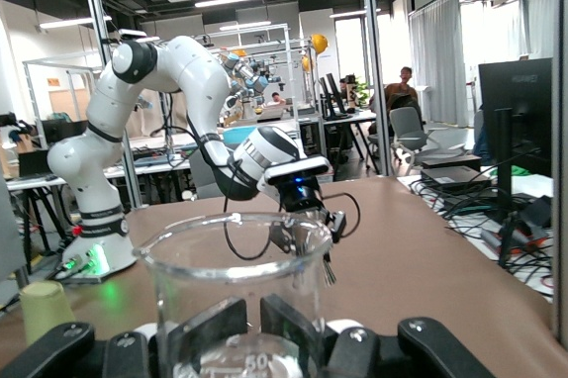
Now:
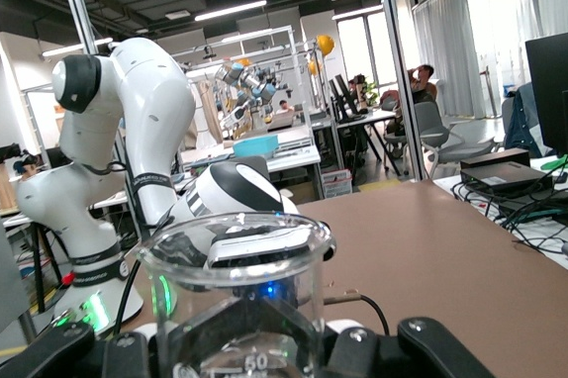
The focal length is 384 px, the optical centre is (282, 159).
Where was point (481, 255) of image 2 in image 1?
[418, 237]
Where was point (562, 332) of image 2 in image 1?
[458, 289]
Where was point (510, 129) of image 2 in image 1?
[479, 138]
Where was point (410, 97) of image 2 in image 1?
[383, 101]
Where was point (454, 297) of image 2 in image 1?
[389, 264]
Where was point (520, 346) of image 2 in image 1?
[426, 297]
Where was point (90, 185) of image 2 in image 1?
[106, 151]
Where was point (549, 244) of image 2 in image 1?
[473, 232]
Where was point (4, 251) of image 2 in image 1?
[6, 210]
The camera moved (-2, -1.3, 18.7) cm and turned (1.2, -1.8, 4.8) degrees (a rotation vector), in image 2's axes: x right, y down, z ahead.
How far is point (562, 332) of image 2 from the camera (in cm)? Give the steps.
Match in image 1: (458, 289)
Lens distortion: small
Corrected for the turn = (458, 289) rotated by (-1.2, 1.8, -4.8) degrees = (485, 284)
Disparity in x = 485 - 562 = -77 px
Pixels from centre = 485 - 282 = 203 px
Depth = (focal length * move right - pixels from centre * move ahead) / disparity = (384 * (-2) - 203 * 18.7) / (-77) = (-768 - 3796.1) / (-77) = -4564.1 / (-77) = 59.3 cm
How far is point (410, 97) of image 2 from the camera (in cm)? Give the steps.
Match in image 1: (383, 101)
Lens distortion: small
Corrected for the turn = (383, 101) rotated by (-1.2, 1.8, -4.8) degrees = (391, 100)
Disparity in x = 391 - 410 = -19 px
Pixels from centre = 391 - 282 = 109 px
Depth = (focal length * move right - pixels from centre * move ahead) / disparity = (384 * (-2) - 109 * 18.7) / (-19) = (-768 - 2038.3) / (-19) = -2806.3 / (-19) = 147.7 cm
